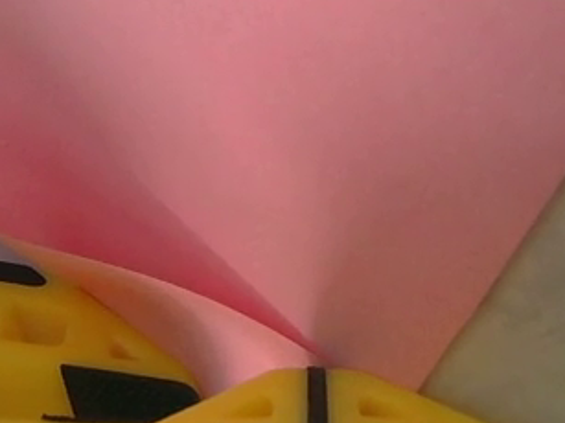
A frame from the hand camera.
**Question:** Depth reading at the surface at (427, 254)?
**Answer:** Roughly 7.4 cm.

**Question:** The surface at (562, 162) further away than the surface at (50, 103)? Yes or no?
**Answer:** No.

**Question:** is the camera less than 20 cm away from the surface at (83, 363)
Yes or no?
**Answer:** Yes.

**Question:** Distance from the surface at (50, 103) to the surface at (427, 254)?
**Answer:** Roughly 6.3 cm.

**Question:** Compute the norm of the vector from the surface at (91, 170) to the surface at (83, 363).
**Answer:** Roughly 3.0 cm.

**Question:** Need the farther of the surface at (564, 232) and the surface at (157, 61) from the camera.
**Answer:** The surface at (157, 61).

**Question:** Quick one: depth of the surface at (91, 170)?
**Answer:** Roughly 11.0 cm.

